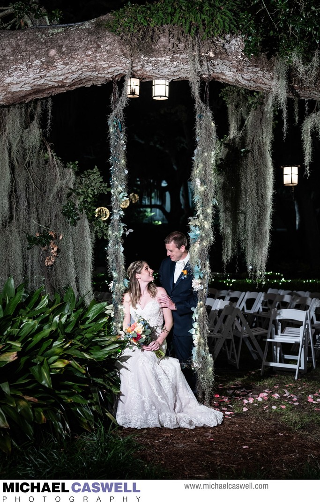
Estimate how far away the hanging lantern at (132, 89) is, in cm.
632.4
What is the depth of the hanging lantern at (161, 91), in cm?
624.6
